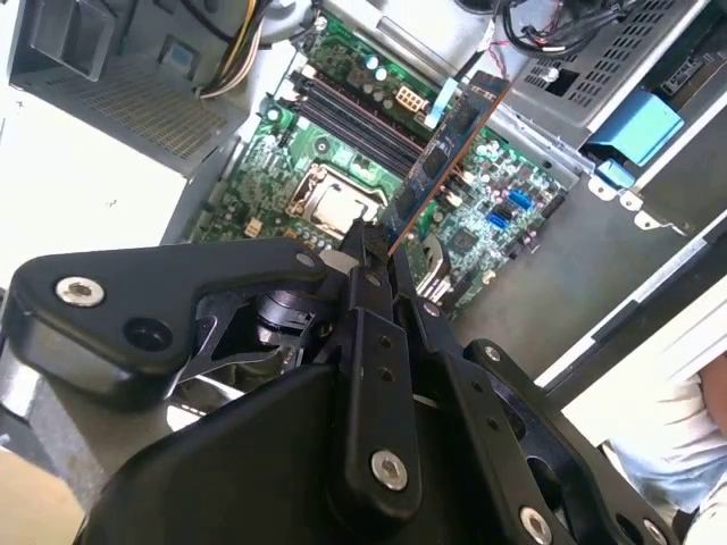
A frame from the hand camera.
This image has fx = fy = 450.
Operator: please estimate depth for the ram near x=449, y=136
Roughly is fine. Write numbers in words.
Robot: fifteen centimetres
Operator: How far is the spot at x=270, y=464 from me, looking through this camera? Roughly is fine. Write numbers in words.
Robot: six centimetres
Operator: What's the camera's distance to the spot at x=349, y=455? Roughly is fine. Write numbers in words.
Robot: six centimetres
Operator: From the spot at x=568, y=260, how far is the ram near x=449, y=136? Roughly is fine. Write numbers in words.
Robot: twenty-four centimetres
Operator: Work out how far the spot at x=250, y=458 is from the camera's viewpoint. Roughly is fine. Write numbers in words.
Robot: six centimetres
